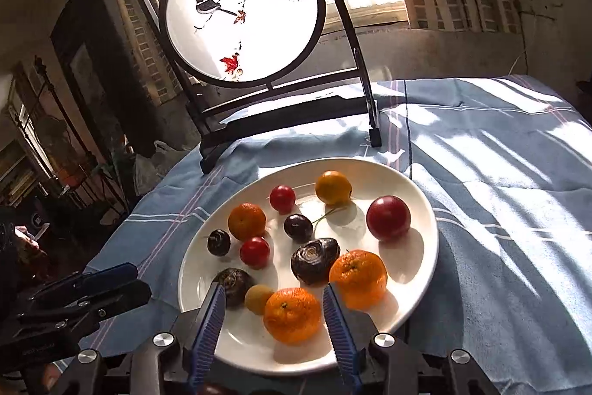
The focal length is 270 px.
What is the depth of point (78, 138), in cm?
167.1
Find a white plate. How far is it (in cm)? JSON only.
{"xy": [410, 263], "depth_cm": 20.1}
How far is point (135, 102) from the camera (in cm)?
136.0
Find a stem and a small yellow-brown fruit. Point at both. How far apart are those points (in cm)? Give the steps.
Stem: pixel (322, 217), depth ≈ 29.2 cm
Small yellow-brown fruit: pixel (259, 298), depth ≈ 21.6 cm
Offset across the image ≈ 9.6 cm
Depth offset = 29.2 - 21.6 = 7.6 cm
Straight-line distance = √(offset across the image² + depth offset²) = √(9.6² + 7.6²) = 12.2 cm
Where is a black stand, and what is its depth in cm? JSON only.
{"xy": [243, 9], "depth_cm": 34.7}
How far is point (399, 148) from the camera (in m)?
0.348
